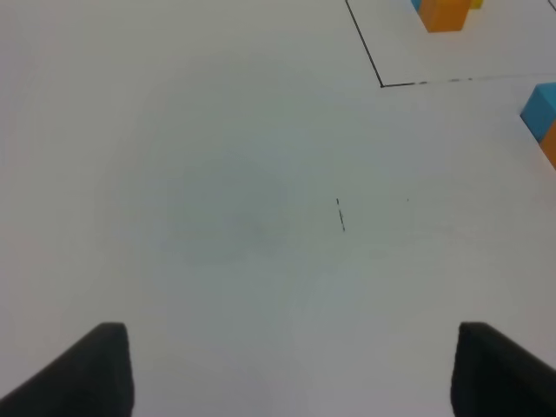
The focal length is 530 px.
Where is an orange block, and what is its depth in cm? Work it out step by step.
Position in the image: (440, 15)
Opposite edges: (420, 16), (466, 16)
Span in the image = 466 - 420 = 46 px
Real span: about 4.9 cm
Depth = focal length * real span / span in the image = 530 * 4.9 / 46 = 56.5 cm
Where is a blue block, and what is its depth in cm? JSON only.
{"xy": [539, 112], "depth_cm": 48.6}
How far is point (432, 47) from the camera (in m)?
0.576
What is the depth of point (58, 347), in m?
0.363
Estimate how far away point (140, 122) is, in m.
0.491
